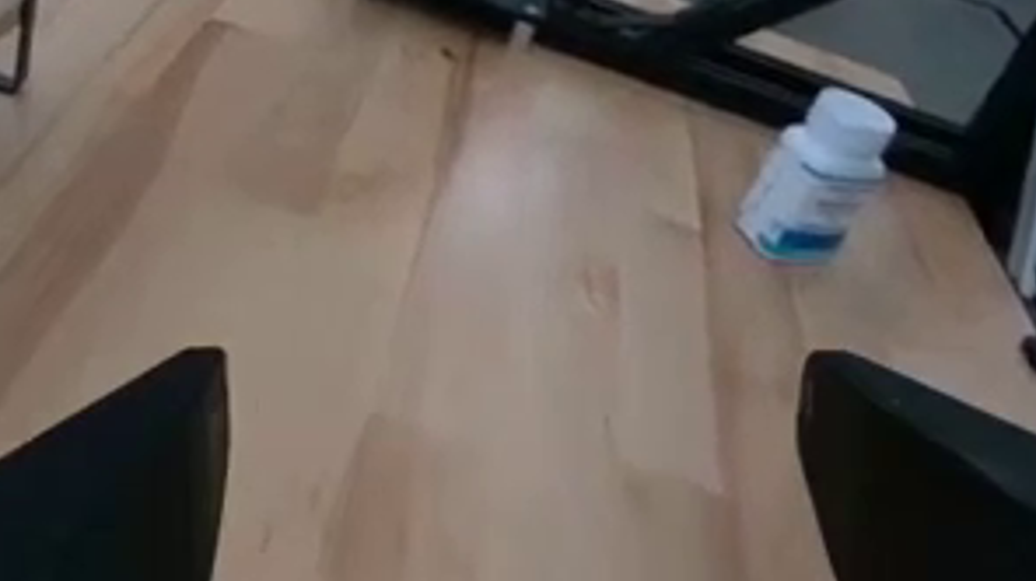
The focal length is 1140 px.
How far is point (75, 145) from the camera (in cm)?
47.4
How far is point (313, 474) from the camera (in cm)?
36.6
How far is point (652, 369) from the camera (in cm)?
47.2
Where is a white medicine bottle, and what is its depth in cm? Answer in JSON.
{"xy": [824, 173], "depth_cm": 55.1}
